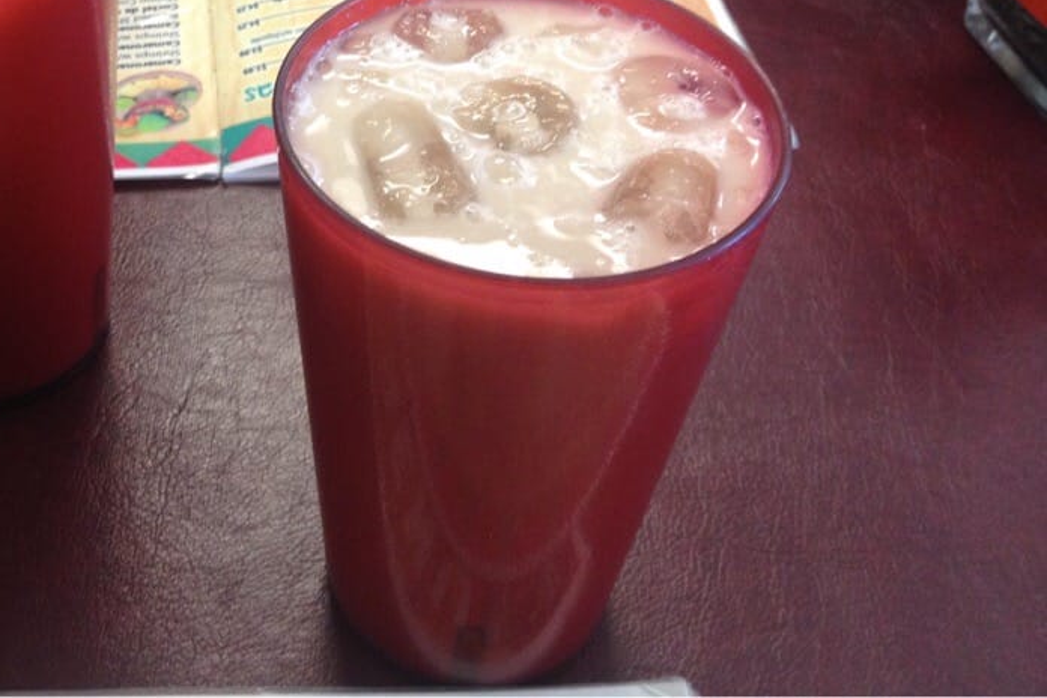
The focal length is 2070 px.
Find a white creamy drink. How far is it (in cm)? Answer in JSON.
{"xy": [531, 134], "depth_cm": 39.3}
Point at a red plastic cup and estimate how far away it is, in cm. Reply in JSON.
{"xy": [491, 388], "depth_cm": 36.0}
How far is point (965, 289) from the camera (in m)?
0.505
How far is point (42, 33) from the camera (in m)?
0.425
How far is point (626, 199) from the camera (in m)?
0.377
